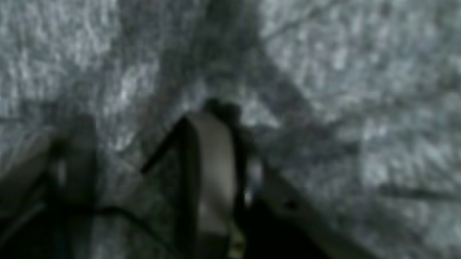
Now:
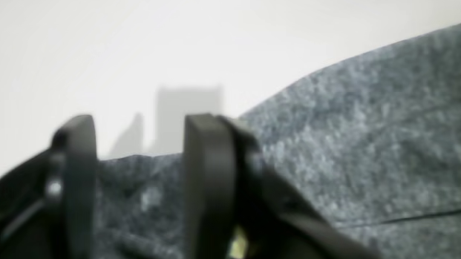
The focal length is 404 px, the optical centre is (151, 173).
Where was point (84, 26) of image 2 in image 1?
out of view
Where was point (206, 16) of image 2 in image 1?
out of view
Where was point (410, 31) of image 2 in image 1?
out of view
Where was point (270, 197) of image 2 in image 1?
on the gripper
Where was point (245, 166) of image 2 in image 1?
on the gripper
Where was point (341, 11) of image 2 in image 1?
out of view
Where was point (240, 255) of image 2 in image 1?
on the gripper
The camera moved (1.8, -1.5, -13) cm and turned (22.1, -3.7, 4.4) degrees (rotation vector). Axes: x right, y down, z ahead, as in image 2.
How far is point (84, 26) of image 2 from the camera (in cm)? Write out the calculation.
In image 1: out of view, so can't triangulate
Depth ≈ 26.0 cm
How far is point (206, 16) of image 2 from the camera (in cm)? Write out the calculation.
In image 1: out of view, so can't triangulate
Depth ≈ 23.1 cm
